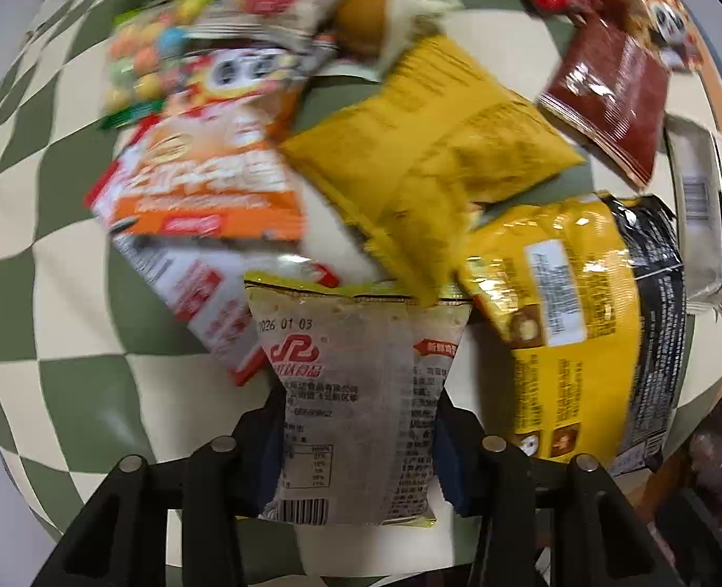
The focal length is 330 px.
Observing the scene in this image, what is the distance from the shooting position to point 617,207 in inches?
4.06

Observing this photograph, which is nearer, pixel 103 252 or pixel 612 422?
pixel 612 422

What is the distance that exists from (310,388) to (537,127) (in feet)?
0.403

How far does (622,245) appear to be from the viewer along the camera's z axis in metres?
0.096

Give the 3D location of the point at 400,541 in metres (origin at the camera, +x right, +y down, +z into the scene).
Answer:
(0.021, 0.129, 0.133)

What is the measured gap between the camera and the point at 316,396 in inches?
3.78

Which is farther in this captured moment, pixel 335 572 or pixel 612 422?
pixel 335 572

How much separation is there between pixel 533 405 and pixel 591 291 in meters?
0.047

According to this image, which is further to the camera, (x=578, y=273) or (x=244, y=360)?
(x=244, y=360)

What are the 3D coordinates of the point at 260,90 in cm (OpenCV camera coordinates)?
(-4.1, -8.3, 11.0)

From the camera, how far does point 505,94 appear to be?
98mm

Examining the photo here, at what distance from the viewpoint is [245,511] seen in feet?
0.198

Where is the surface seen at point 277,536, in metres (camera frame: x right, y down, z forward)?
(-0.043, 0.127, 0.131)

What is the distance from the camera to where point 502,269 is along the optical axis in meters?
0.105

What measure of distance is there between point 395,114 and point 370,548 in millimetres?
197

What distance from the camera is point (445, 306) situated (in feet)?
0.356

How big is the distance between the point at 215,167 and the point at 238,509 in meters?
0.114

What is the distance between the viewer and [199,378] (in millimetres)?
134

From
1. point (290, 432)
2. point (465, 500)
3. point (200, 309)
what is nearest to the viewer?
point (465, 500)

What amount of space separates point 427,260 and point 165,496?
0.104 metres

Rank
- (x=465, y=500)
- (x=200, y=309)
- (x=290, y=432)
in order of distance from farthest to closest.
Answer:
(x=200, y=309), (x=290, y=432), (x=465, y=500)

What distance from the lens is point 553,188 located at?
116 mm

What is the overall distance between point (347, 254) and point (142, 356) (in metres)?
0.113
